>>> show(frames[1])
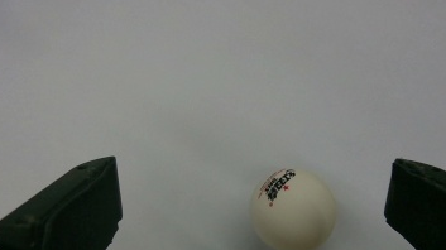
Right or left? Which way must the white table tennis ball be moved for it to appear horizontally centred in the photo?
Left
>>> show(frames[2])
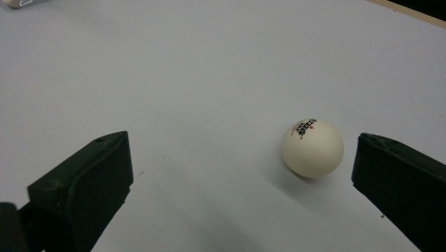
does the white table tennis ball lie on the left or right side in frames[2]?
Right
